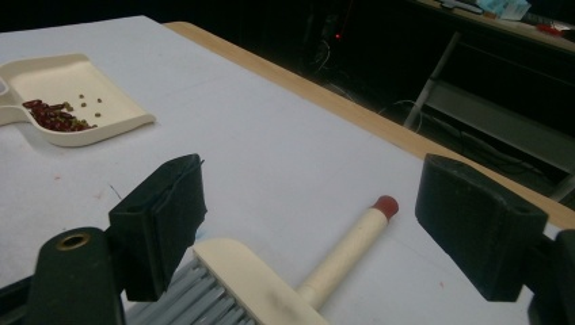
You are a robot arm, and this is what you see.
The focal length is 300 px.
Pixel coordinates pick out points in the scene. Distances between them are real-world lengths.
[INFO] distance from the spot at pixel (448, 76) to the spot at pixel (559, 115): 48 cm.
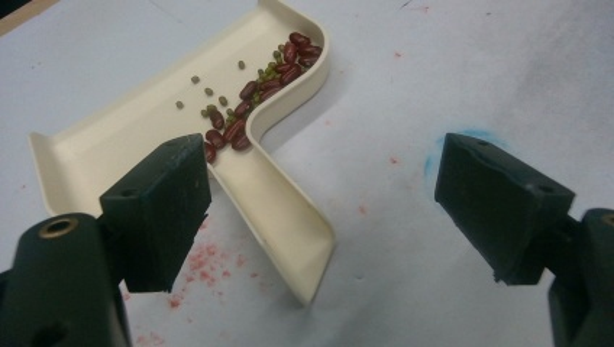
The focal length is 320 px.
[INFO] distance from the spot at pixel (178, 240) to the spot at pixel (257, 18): 20 cm.
